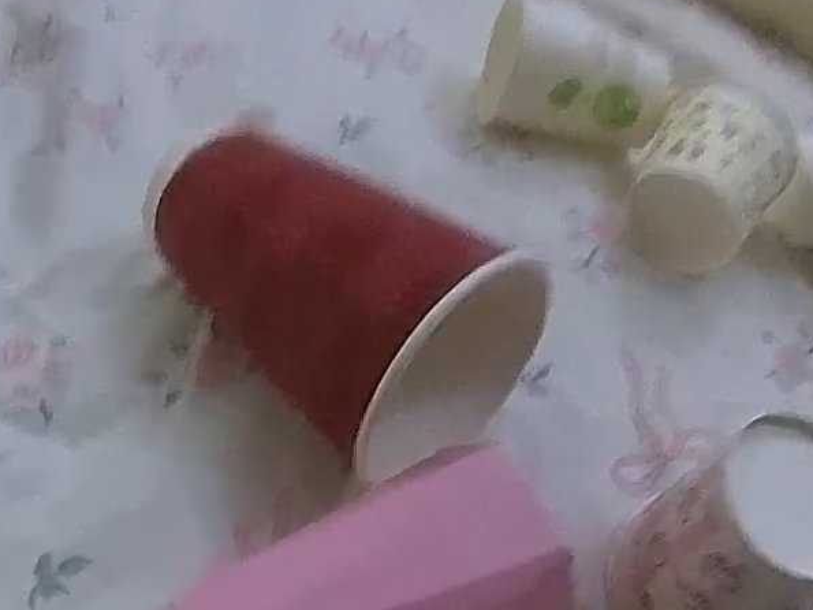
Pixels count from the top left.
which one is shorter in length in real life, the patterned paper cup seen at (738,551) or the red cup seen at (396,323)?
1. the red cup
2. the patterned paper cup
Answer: 2
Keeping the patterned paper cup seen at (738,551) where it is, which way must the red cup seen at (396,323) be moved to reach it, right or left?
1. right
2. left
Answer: 1
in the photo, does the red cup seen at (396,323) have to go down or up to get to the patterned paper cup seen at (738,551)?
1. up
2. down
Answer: 2
